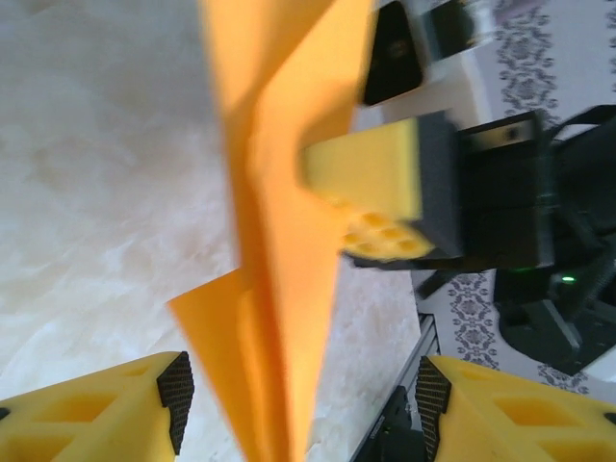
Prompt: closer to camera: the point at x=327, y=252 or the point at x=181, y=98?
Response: the point at x=327, y=252

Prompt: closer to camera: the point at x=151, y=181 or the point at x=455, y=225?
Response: the point at x=455, y=225

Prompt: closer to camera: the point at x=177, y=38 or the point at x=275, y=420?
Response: the point at x=275, y=420

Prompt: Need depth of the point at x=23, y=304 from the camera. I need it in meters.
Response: about 0.184 m

